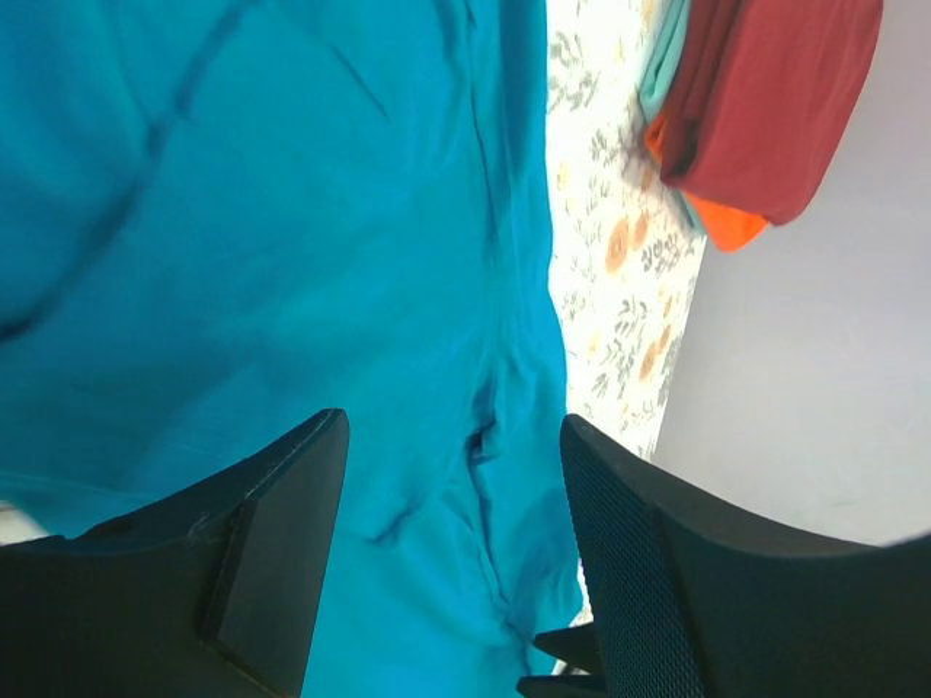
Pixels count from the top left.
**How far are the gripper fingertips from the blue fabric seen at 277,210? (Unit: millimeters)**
72 mm

